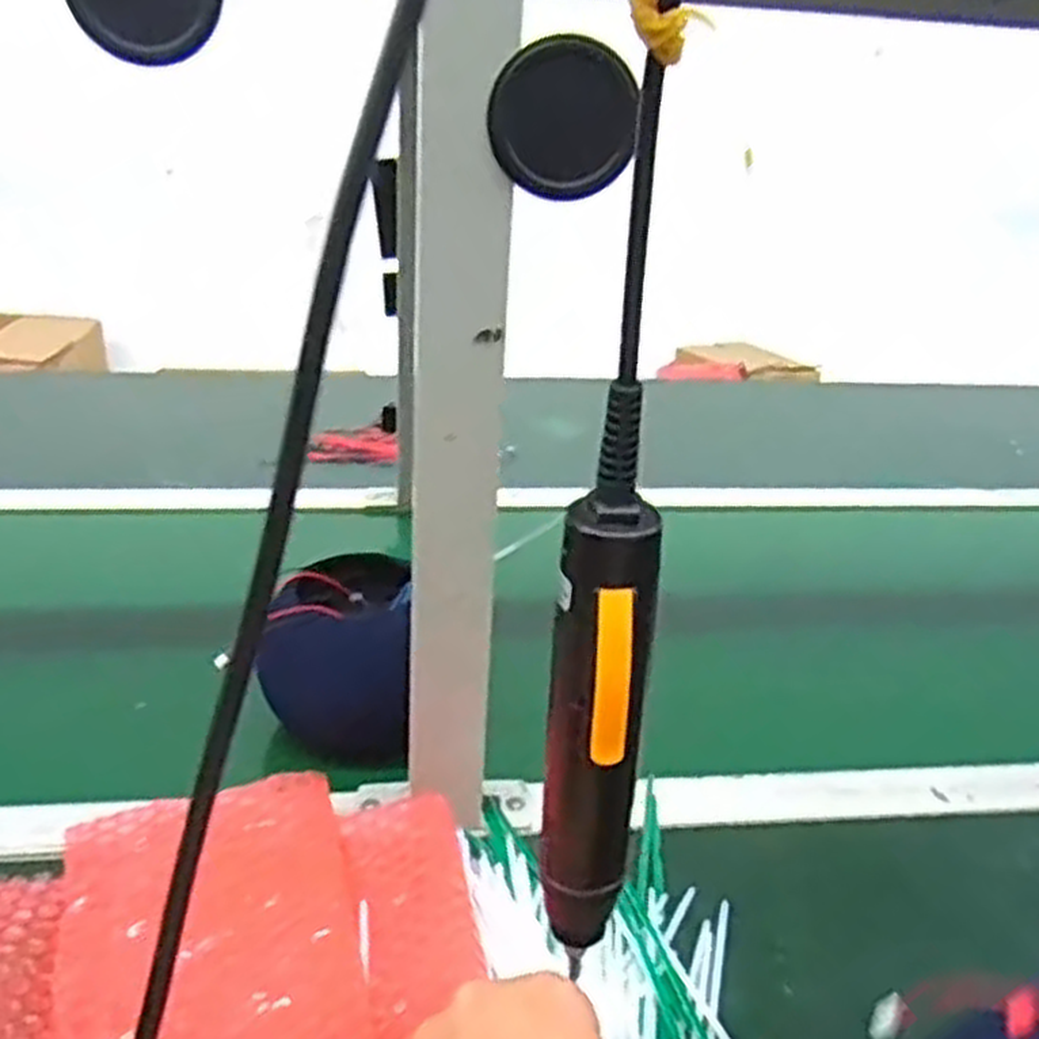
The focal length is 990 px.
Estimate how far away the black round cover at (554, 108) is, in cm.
40.1
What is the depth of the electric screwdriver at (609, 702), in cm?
33.3
